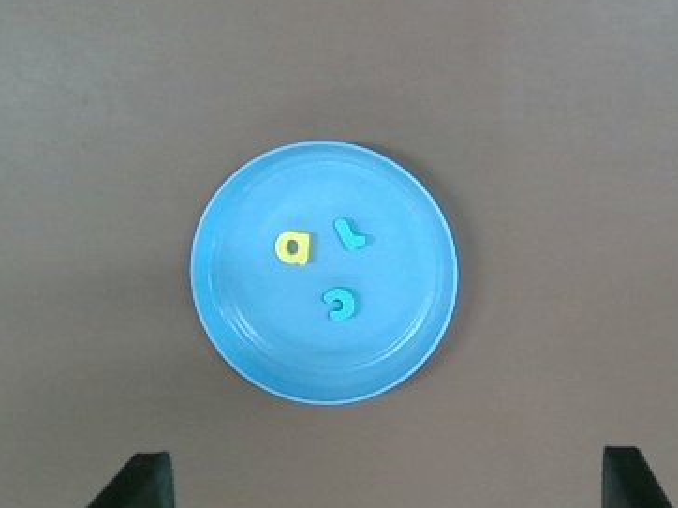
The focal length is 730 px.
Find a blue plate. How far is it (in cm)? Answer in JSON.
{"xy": [323, 250], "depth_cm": 55.5}
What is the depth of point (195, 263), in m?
0.537
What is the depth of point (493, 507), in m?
0.582
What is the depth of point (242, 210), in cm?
54.6
